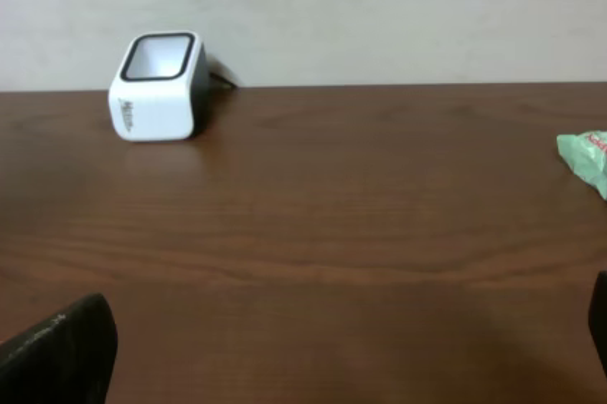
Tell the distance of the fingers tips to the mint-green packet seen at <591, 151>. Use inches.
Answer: 14.9 inches.
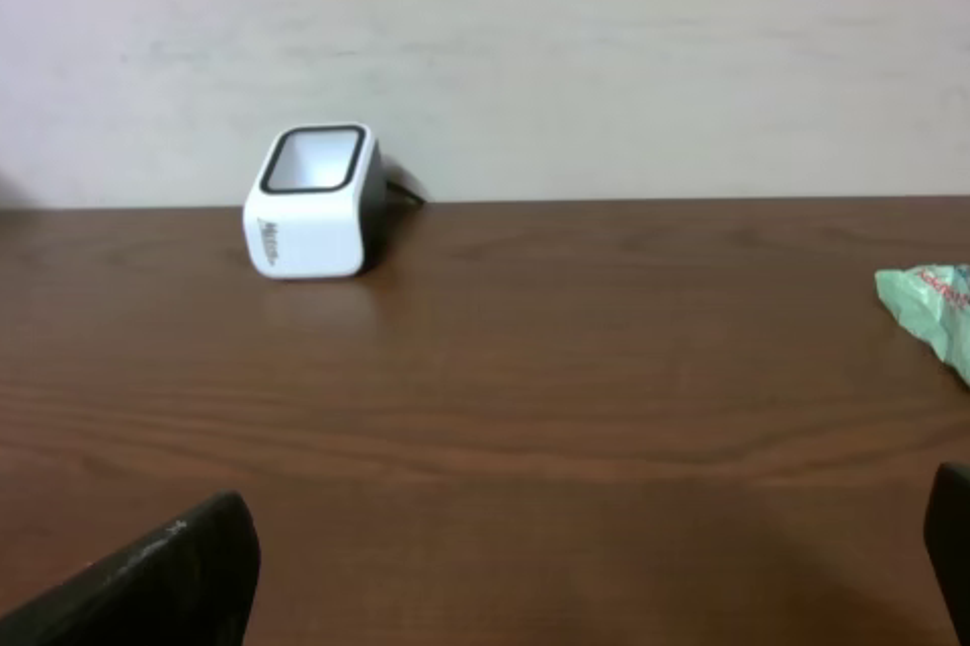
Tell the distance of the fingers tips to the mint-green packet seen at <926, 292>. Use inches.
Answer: 14.9 inches.
